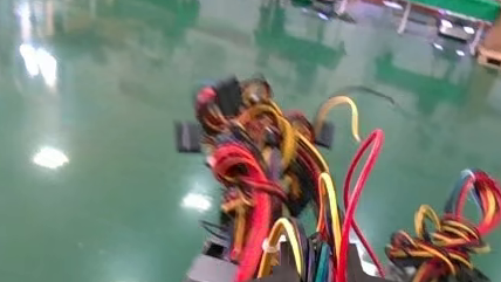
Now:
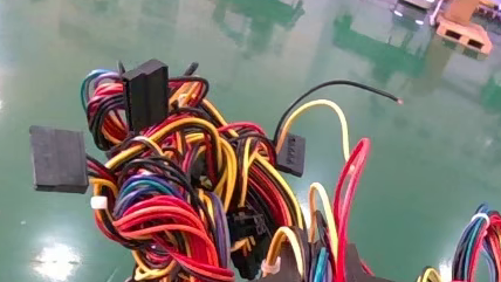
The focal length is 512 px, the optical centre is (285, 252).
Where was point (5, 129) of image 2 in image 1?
[78, 176]
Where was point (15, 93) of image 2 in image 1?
[85, 145]
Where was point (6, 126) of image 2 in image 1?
[79, 174]
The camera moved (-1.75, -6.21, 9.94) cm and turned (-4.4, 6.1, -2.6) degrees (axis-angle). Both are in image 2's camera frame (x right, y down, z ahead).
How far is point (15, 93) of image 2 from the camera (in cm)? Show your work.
In image 1: (85, 145)
Lens distortion: small
Corrected for the turn = (85, 145) rotated by (4.4, -6.1, 2.6) degrees = (21, 86)
Disparity in y = 86 − 93 = -7 px, too small to triangulate
Depth by eye ≈ 200.4 cm
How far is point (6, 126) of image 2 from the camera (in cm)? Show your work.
In image 1: (79, 174)
Lens distortion: small
Corrected for the turn = (79, 174) rotated by (4.4, -6.1, 2.6) degrees = (14, 117)
Disparity in y = 117 − 126 = -9 px, too small to triangulate
Depth by eye ≈ 182.8 cm
